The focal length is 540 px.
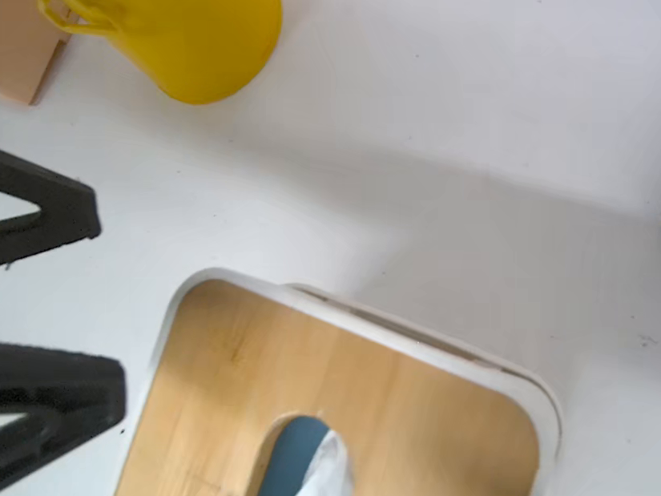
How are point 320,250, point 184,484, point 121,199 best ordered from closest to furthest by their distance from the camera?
point 184,484 < point 320,250 < point 121,199

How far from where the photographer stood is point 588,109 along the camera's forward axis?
24.5 cm

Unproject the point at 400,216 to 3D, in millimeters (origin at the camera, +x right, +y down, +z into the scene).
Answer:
(36, -14, 267)

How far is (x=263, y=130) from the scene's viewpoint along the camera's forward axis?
316 millimetres

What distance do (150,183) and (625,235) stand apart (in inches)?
10.23

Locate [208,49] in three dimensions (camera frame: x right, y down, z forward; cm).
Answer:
(-6.1, -9.6, 30.1)

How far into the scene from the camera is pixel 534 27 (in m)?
0.269

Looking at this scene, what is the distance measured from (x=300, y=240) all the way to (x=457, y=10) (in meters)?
0.140

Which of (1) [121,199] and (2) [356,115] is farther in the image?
(1) [121,199]

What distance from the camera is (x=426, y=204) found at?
0.263 metres

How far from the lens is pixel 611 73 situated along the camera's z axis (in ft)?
0.808

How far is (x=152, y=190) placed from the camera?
0.333 m

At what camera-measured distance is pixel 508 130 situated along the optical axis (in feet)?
0.847

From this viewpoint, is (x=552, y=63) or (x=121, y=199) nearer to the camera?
(x=552, y=63)

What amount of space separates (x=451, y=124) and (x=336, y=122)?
0.063 meters

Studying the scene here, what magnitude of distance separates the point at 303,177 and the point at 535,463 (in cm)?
20.5

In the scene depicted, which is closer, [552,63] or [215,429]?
[215,429]

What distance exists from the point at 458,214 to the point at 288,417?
0.142 m

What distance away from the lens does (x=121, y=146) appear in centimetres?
35.4

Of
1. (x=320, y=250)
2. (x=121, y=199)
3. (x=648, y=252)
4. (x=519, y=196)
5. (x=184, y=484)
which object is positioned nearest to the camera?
(x=184, y=484)

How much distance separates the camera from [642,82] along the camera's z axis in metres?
0.239

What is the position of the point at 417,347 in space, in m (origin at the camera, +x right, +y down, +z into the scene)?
(0.023, 0.024, 0.137)

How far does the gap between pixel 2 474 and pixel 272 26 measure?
10.52 inches
